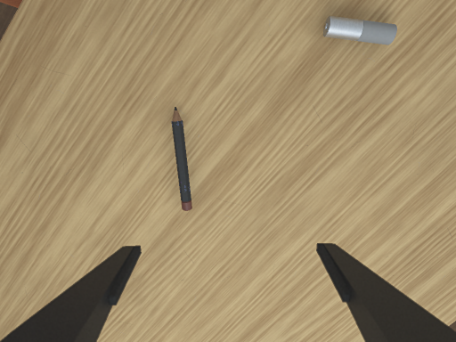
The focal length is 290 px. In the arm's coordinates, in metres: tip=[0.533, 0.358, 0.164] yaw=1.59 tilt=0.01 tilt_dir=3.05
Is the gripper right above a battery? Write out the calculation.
Battery: at (360, 30)
Going straight down, the gripper lands at: (227, 160)
Gap right in the image ≈ 0.098 m
Gap up in the image ≈ 0.101 m
Image right, in the arm's axes = (cos(yaw), sin(yaw)) = (cos(1.59), sin(1.59)) = (-0.019, 1.000)
Image up, in the arm's axes = (-sin(yaw), cos(yaw)) = (-1.000, -0.019)
Move = gap right × image right + gap up × image up = 0.098 × (-0.019, 1.000) + 0.101 × (-1.000, -0.019) = (-0.103, 0.096) m
Goal = tip + move = (0.533, 0.358) + (-0.103, 0.096) = (0.430, 0.454) m
Distance to move = √((-0.103)² + 0.096²) = 0.141 m
Lined up (within 0.02 m)? 0.141 ≥ 0.02, so no
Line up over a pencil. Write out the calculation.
Pencil: at (182, 160)
Going straight down, the gripper lands at: (227, 160)
Gap right in the image ≈ -0.038 m
Gap up in the image ≈ 0.004 m
Image right, in the arm's axes = (cos(yaw), sin(yaw)) = (cos(1.59), sin(1.59)) = (-0.019, 1.000)
Image up, in the arm's axes = (-sin(yaw), cos(yaw)) = (-1.000, -0.019)
Move = gap right × image right + gap up × image up = -0.038 × (-0.019, 1.000) + 0.004 × (-1.000, -0.019) = (-0.003, -0.038) m
Goal = tip + move = (0.533, 0.358) + (-0.003, -0.038) = (0.530, 0.320) m
Distance to move = √((-0.003)² + (-0.038)²) = 0.038 m
Lined up to begin with (within 0.02 m)? 0.038 ≥ 0.02, so no
